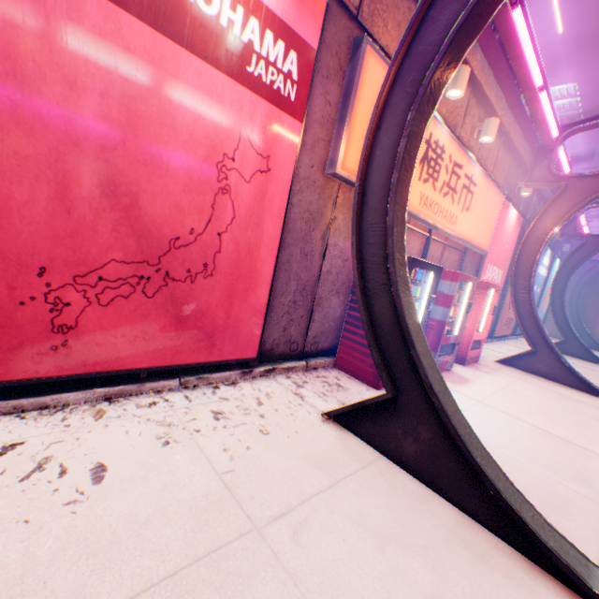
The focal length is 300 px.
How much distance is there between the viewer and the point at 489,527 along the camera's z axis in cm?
226

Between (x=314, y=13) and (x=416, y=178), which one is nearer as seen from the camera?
(x=314, y=13)

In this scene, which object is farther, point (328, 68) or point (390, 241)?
point (328, 68)

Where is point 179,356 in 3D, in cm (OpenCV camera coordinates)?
(-131, 61, 325)

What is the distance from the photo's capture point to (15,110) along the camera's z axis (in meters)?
2.03

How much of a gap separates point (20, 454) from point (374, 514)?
2.53 m

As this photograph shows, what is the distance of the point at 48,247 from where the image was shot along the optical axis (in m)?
2.32

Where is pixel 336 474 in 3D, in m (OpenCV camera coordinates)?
(0.31, 1.47, 2.52)

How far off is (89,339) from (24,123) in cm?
168

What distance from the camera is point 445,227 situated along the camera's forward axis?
643 centimetres

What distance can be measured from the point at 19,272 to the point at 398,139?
347 cm

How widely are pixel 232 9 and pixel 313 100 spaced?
128cm

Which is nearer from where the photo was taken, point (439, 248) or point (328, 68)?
point (328, 68)

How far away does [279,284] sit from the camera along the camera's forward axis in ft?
13.5

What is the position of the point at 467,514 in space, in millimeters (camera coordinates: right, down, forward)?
(1331, 1702, 2373)

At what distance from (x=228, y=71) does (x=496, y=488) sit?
13.8 ft

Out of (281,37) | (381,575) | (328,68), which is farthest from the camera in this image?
(328,68)

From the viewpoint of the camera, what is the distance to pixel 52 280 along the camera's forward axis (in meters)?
2.38

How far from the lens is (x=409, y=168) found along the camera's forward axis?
3.01 metres

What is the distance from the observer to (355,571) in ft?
5.74

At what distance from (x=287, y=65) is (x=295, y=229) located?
5.87 feet

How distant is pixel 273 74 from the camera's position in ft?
10.4

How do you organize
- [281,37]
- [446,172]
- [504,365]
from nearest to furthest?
1. [281,37]
2. [446,172]
3. [504,365]
